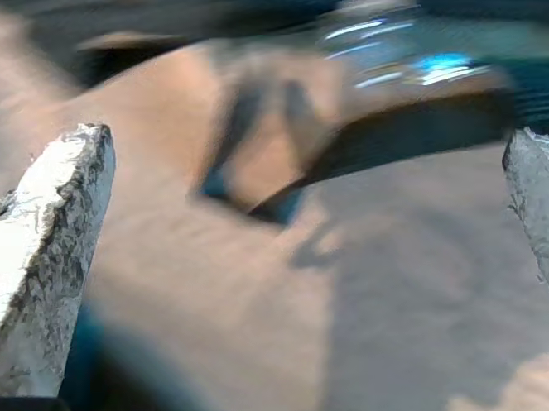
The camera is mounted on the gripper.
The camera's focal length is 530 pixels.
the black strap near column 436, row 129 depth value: 0.253 meters
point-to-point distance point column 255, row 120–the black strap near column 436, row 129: 0.098 meters
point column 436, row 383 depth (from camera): 0.330 meters
